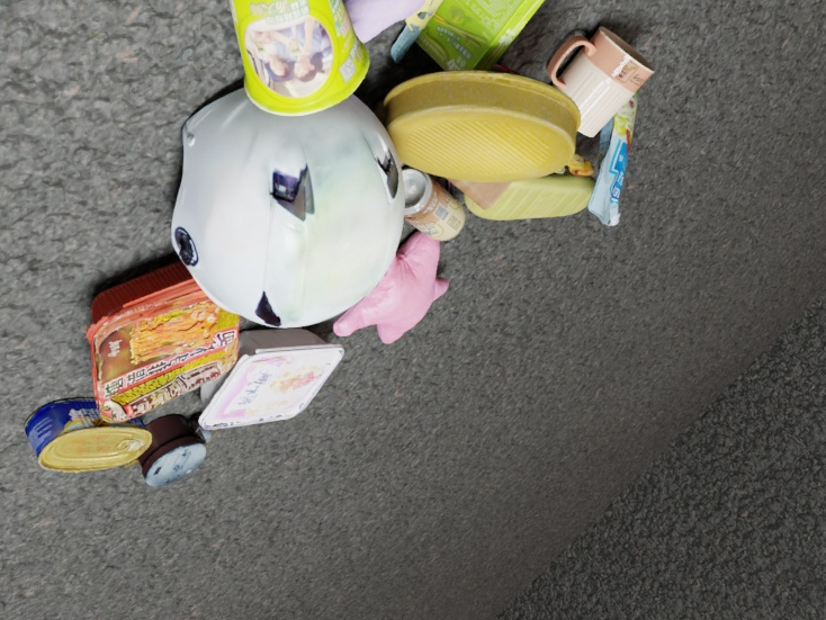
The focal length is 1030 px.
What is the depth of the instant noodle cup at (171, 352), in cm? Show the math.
Edges: (93, 390), (239, 317)
True size ≈ 17.0 cm
Apparent size = √((239 - 93)² + (390 - 317)²) = 163 px
Distance = focal length · true size / apparent size = 1030 · 17.0 / 163 = 107.4 cm
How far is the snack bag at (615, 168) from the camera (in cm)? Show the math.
Edges: (631, 97), (611, 226)
True size ≈ 16.4 cm
Apparent size = √((631 - 611)² + (226 - 97)²) = 131 px
Distance = focal length · true size / apparent size = 1030 · 16.4 / 131 = 128.9 cm
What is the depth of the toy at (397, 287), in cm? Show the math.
Edges: (429, 236), (342, 336)
True size ≈ 17.0 cm
Apparent size = √((429 - 342)² + (336 - 236)²) = 133 px
Distance = focal length · true size / apparent size = 1030 · 17.0 / 133 = 131.7 cm
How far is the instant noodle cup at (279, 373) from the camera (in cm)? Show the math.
Edges: (201, 428), (343, 348)
True size ≈ 20.3 cm
Apparent size = √((343 - 201)² + (428 - 348)²) = 163 px
Distance = focal length · true size / apparent size = 1030 · 20.3 / 163 = 128.3 cm
